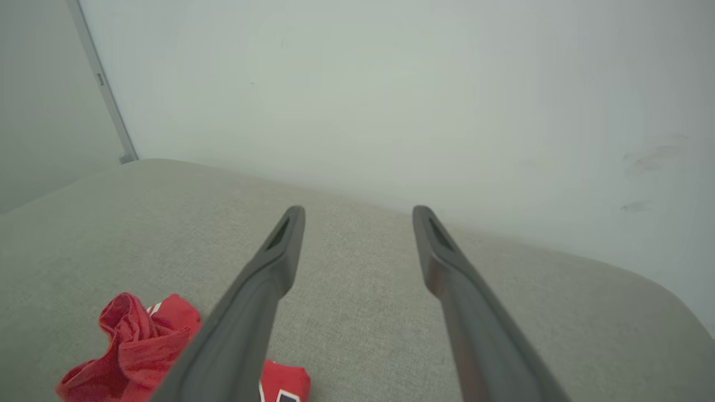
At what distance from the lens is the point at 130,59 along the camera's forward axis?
2.622 ft

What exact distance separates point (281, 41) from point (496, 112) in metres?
0.481

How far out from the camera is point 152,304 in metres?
0.301

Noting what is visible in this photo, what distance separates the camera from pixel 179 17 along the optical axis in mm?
669

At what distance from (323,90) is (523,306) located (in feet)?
1.813

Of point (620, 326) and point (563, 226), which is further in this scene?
point (563, 226)

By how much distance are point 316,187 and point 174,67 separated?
52.4 cm

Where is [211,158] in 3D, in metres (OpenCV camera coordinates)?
(-0.459, -0.124, 0.862)

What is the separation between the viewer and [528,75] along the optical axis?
1.525 feet

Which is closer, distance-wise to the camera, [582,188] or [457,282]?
[457,282]

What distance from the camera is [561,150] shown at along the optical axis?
49.8 centimetres

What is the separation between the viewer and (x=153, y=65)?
773 mm

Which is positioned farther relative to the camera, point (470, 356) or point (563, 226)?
point (563, 226)

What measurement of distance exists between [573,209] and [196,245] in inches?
26.84

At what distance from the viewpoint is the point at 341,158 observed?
678 mm

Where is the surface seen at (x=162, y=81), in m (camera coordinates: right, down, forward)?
(-0.571, -0.343, 0.790)

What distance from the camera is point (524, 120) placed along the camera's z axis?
0.499 m
